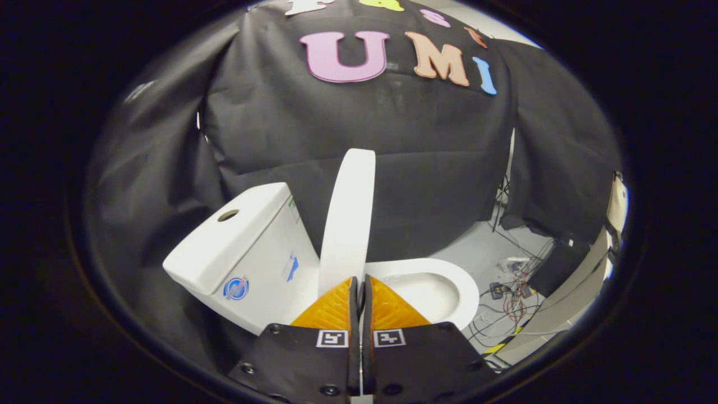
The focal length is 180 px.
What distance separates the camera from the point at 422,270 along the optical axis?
1.544 ft

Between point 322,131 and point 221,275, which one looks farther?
point 322,131

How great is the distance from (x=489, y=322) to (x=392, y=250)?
2.133 feet

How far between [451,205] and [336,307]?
2.856 ft

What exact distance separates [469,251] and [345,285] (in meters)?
1.080

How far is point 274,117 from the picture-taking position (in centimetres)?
47.4

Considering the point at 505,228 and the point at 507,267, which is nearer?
the point at 507,267

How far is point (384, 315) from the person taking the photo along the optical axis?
86 millimetres

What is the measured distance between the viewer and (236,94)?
1.220 feet

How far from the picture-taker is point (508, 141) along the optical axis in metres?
0.734

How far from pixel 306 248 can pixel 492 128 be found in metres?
1.011

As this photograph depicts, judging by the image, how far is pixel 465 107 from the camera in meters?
0.584

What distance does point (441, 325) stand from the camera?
6.6cm

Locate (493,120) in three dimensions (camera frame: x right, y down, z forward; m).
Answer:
(0.653, -0.511, 0.646)

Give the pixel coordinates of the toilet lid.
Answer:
(349, 219)

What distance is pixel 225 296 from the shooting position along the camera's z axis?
157mm

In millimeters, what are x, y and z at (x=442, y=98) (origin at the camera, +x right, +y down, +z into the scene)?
(312, -500, 547)

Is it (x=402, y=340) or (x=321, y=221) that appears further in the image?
(x=321, y=221)
